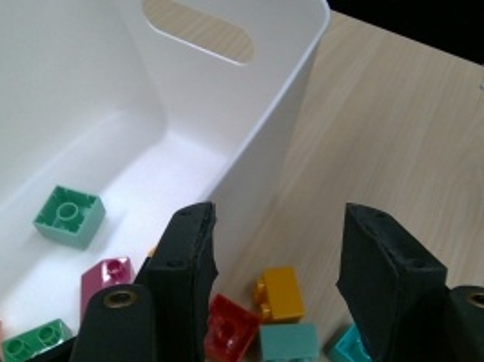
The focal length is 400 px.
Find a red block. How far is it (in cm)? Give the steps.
Pixel: (234, 323)
Opposite edges: (211, 357), (240, 307)
Apparent size = √((240 - 211)² + (357 - 307)²) = 58 px
Physical size ≈ 3.3 cm
Distance from the camera = focal length × physical size / apparent size = 400 × 3.3 / 58 = 22.8 cm
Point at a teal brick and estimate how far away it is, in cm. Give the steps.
Pixel: (71, 214)
Opposite edges: (46, 204), (96, 229)
Apparent size = √((96 - 46)² + (229 - 204)²) = 56 px
Physical size ≈ 3.5 cm
Distance from the camera = focal length × physical size / apparent size = 400 × 3.5 / 56 = 25.0 cm
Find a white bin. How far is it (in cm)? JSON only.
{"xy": [31, 95], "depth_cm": 26.3}
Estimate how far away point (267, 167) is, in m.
0.20
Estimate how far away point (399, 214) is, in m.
0.31
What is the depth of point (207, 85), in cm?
27.8
